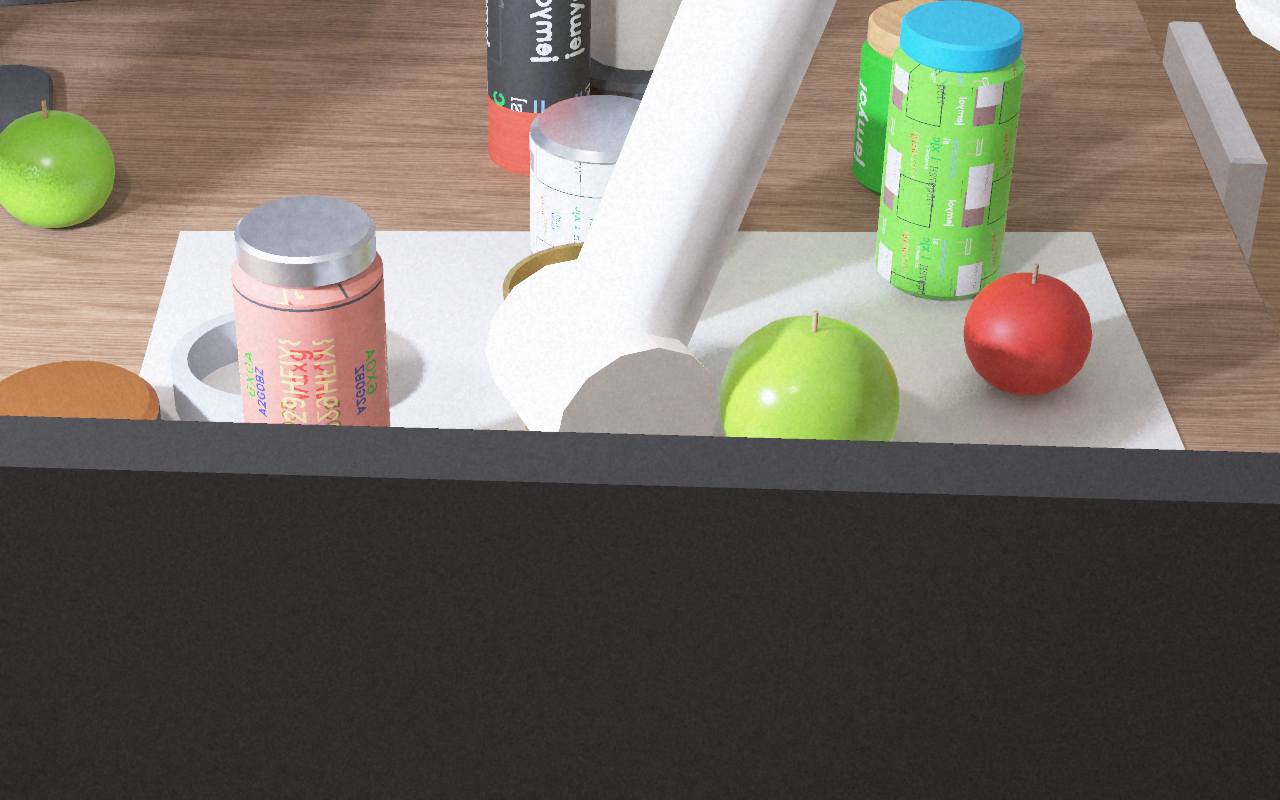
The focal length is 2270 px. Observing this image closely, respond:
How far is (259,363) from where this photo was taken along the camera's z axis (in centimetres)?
95.1

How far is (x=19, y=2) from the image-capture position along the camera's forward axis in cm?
131.1

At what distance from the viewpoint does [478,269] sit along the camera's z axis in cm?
123.0

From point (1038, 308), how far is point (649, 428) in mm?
336

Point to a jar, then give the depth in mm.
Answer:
[949,149], 1157 mm

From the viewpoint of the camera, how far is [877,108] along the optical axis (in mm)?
1282

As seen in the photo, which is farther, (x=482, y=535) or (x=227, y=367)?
(x=227, y=367)

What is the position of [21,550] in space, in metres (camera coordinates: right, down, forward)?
(-0.137, 0.033, 0.500)

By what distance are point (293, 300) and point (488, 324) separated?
0.26m

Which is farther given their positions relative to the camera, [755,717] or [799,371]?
[799,371]

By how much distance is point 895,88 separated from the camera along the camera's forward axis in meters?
1.17

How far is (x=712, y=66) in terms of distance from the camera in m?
0.78

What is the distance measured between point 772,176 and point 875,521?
857 millimetres

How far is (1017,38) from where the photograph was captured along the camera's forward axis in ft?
3.75

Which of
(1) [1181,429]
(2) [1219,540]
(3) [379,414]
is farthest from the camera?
(1) [1181,429]

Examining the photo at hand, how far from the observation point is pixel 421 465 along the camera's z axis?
49.2 centimetres

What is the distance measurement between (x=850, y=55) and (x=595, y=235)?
2.298ft

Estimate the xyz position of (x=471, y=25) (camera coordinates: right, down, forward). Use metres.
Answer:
(-0.112, -0.250, 1.512)
